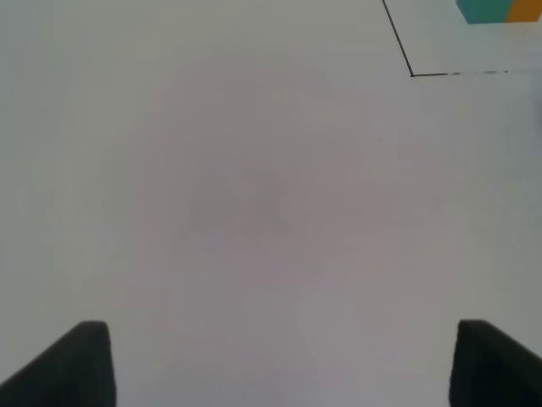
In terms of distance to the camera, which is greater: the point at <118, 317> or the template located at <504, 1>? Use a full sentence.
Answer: In terms of distance to the camera, between the point at <118, 317> and the template located at <504, 1> the larger belongs to the template located at <504, 1>.
